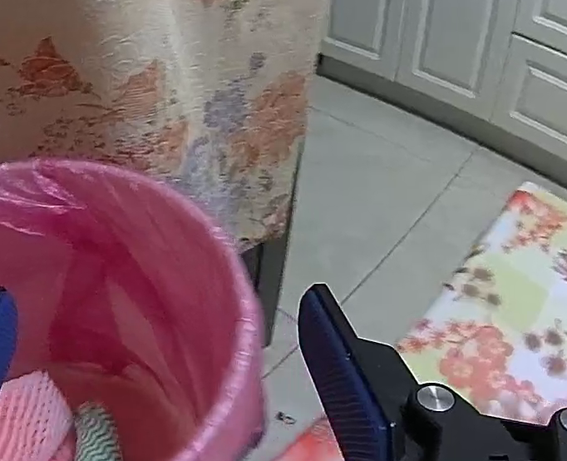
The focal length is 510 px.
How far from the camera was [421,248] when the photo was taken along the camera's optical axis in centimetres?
130.0

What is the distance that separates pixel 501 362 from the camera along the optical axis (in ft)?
1.01

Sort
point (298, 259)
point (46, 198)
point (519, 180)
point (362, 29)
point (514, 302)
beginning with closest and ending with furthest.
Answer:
point (46, 198), point (514, 302), point (298, 259), point (519, 180), point (362, 29)

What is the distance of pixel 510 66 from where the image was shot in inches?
58.21

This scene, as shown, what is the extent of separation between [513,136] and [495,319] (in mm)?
1460

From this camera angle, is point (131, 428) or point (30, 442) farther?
point (131, 428)

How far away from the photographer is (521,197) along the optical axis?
17.36 inches

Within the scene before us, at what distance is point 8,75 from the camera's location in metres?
0.28

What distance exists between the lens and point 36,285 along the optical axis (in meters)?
0.34

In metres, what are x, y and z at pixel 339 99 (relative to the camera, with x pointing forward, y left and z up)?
(1.867, -0.220, 0.477)

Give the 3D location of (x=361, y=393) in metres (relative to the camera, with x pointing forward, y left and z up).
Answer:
(0.089, -0.015, -0.029)

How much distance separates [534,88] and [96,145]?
4.978 feet

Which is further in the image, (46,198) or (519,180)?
(519,180)

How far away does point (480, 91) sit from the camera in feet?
5.22

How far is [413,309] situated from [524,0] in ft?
3.20

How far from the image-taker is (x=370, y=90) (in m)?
1.89

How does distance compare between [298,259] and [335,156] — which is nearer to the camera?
[298,259]

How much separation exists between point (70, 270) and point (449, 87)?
1588 mm

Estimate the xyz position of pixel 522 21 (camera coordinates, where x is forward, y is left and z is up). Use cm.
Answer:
(137.3, -77.5, 59.7)

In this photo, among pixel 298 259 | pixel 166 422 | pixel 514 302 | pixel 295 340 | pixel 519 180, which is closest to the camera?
pixel 514 302

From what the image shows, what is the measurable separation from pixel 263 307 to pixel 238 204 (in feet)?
1.05

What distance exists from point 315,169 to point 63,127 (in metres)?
1.23

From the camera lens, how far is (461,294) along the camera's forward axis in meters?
0.35
